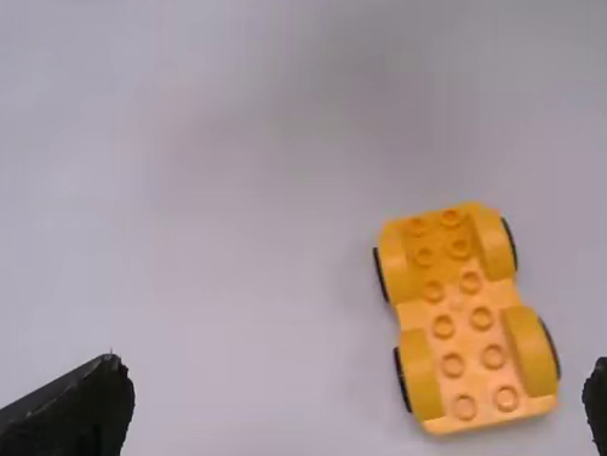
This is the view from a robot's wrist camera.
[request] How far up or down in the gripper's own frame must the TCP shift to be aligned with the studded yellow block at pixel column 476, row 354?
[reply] Down 6.0cm.
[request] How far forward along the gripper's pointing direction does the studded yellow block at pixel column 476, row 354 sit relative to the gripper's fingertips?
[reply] 7.3cm.
